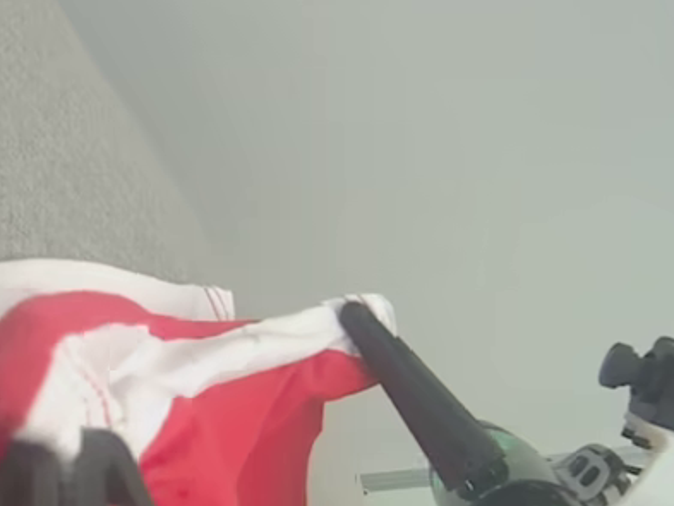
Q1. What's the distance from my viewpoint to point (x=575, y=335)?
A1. It's about 97.2 centimeters away.

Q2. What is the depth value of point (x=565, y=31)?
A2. The camera is 67.0 centimeters from point (x=565, y=31).

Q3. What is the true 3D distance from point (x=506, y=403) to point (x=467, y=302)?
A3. Estimated: 21.1 centimeters.

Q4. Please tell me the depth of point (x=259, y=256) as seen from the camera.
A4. Roughly 85.2 centimeters from the viewpoint.

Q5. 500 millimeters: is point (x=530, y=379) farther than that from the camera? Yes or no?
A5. Yes.

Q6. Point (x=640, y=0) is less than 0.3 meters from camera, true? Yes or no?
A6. No.

